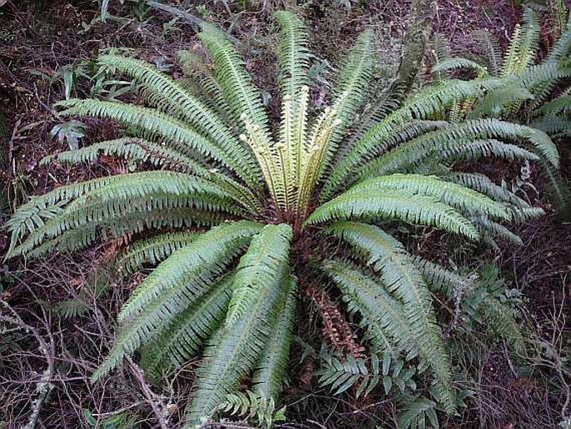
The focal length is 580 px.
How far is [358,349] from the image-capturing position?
9.65ft

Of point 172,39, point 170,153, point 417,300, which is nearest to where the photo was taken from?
point 417,300

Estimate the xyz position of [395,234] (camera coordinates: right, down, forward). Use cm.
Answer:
(67, 13, 353)

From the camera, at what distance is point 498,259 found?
373cm

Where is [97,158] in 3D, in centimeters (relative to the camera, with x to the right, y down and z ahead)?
(-119, -35, 363)

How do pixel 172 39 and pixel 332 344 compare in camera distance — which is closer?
pixel 332 344

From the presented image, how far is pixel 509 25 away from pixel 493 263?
241 cm

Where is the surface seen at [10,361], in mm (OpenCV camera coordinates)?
(-1500, 802, 3141)

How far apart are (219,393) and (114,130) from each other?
6.37 ft

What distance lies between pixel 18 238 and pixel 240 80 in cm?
163

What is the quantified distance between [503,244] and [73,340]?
274 cm

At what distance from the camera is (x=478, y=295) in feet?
10.6

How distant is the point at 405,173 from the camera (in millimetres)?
3498

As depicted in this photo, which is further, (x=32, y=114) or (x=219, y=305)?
(x=32, y=114)

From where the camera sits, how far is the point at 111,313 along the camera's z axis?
3.27 m

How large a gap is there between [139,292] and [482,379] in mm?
1928

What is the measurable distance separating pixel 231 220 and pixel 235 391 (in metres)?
1.01

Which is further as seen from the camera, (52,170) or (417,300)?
(52,170)

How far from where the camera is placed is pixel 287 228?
2967 mm

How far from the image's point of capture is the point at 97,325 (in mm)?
3227

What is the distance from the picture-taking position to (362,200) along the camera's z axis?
9.51 feet

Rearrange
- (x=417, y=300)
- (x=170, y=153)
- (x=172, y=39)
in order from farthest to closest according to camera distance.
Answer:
(x=172, y=39), (x=170, y=153), (x=417, y=300)

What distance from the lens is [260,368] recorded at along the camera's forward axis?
9.36ft
